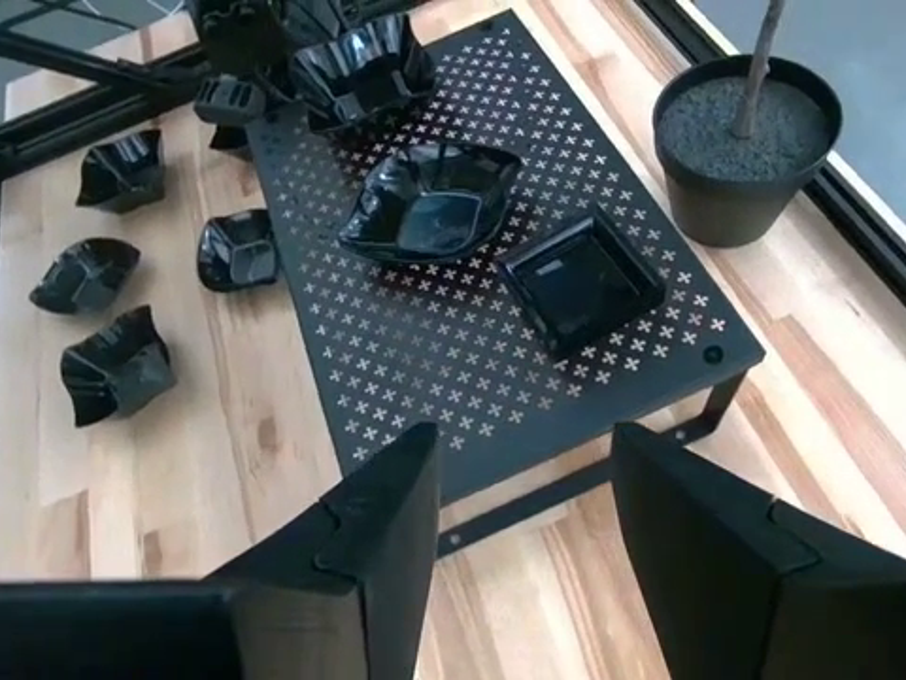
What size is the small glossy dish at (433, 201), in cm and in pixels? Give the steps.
Physical size ≈ 8.7 cm
Opposite edges: (355, 203), (508, 203)
Size in the image = 508 − 355 = 153 px
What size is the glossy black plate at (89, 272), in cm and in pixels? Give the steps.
Physical size ≈ 8.3 cm
Opposite edges: (60, 312), (114, 239)
Size in the image = √((114 − 60)² + (312 − 239)²) = 91 px
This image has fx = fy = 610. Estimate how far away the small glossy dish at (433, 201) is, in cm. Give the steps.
Distance = focal length × physical size ÷ size in the image = 610 × 8.7 ÷ 153 = 34.7 cm
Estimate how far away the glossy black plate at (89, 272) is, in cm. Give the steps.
Distance = focal length × physical size ÷ size in the image = 610 × 8.3 ÷ 91 = 55.6 cm
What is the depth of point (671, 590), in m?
0.081
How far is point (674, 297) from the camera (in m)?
0.320
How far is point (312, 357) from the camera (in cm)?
34.3
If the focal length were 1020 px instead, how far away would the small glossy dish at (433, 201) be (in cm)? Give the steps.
Distance = focal length × physical size ÷ size in the image = 1020 × 8.7 ÷ 153 = 58.0 cm
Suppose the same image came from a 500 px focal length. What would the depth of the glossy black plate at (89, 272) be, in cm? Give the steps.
Distance = focal length × physical size ÷ size in the image = 500 × 8.3 ÷ 91 = 45.6 cm
